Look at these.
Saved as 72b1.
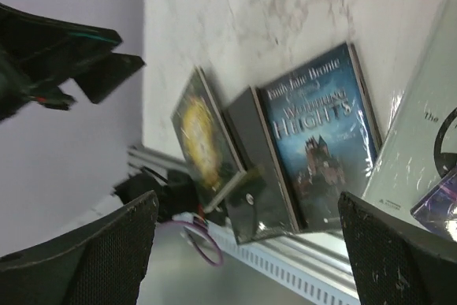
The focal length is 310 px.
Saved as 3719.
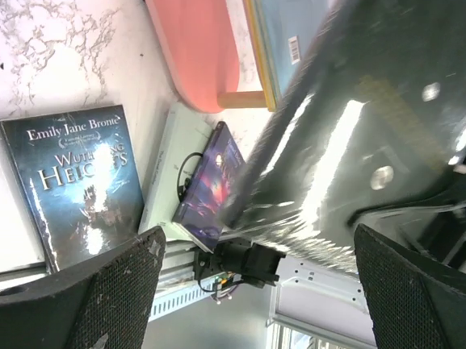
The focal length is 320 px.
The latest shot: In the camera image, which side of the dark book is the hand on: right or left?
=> right
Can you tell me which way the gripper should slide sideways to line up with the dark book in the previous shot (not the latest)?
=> right
